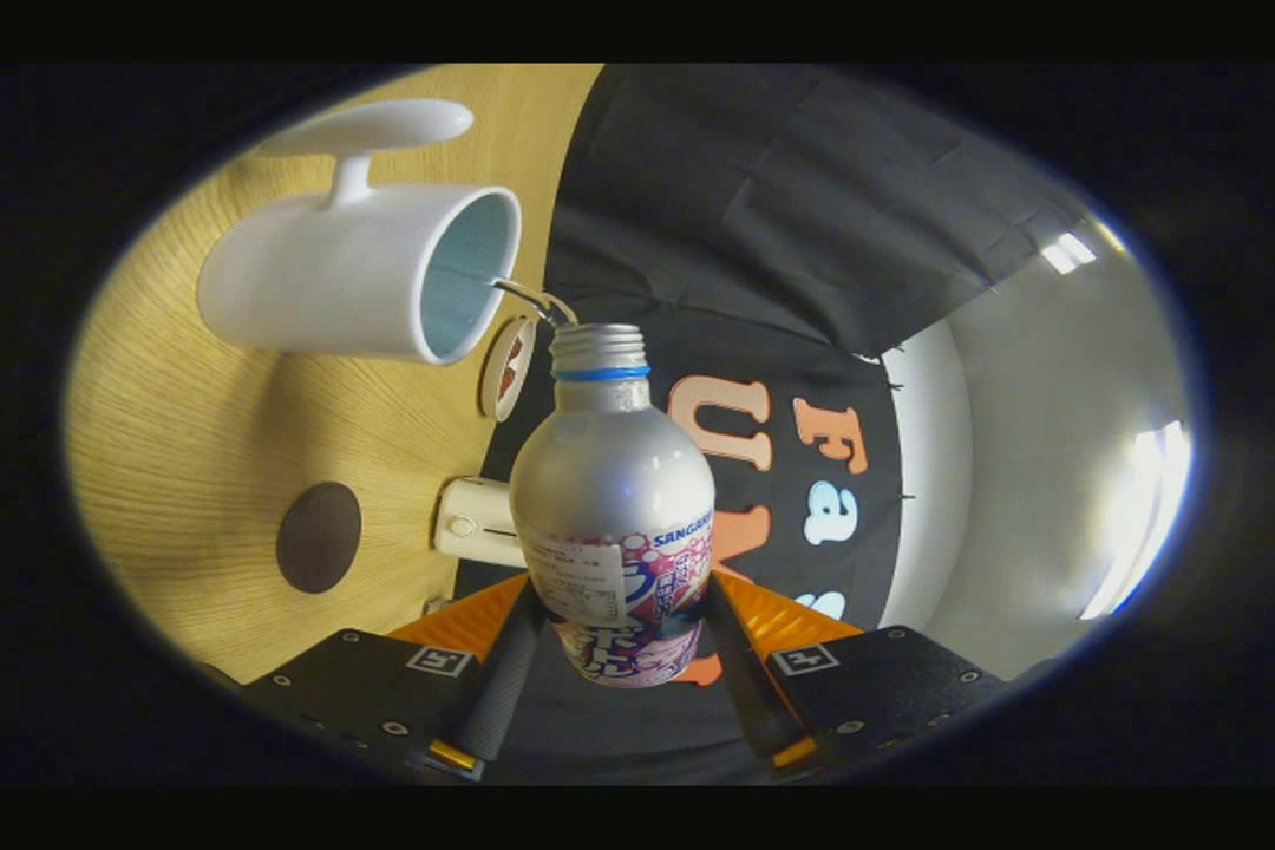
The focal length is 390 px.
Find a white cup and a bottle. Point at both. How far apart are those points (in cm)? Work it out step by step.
White cup: at (364, 273), depth ≈ 8.6 cm
Bottle: at (610, 482), depth ≈ 9.9 cm
Difference in the image plane ≈ 10.1 cm
Depth difference = 9.9 - 8.6 = 1.3 cm
Distance = sqrt(difference in the image plane^2 + depth difference^2) = sqrt(10.1^2 + 1.3^2) = 10.2 cm
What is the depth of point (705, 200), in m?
0.67
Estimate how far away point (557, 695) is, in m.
0.69
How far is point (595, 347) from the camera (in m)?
0.10
